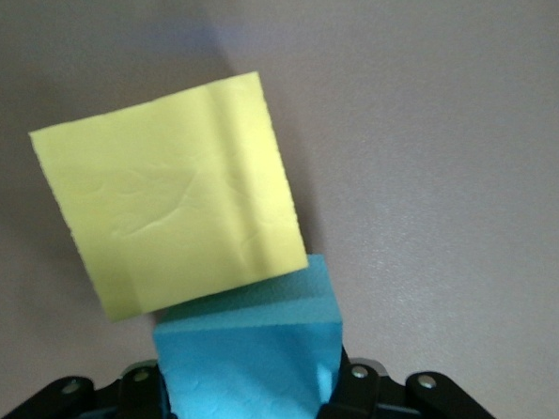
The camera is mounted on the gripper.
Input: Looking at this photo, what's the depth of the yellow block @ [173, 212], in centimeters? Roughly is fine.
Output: 10cm
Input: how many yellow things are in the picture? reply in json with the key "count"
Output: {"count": 1}
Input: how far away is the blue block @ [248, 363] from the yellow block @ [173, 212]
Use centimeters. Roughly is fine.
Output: 5cm
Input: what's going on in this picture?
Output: a blue block sits between the black gripper fingers at the bottom, right up against a yellow block, with a plain grey surface behind them.
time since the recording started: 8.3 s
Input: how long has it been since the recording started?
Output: it's been 8.3 seconds since the recording started.
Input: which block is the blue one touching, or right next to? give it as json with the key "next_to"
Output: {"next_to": "yellow block"}
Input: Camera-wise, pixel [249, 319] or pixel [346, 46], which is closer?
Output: pixel [249, 319]
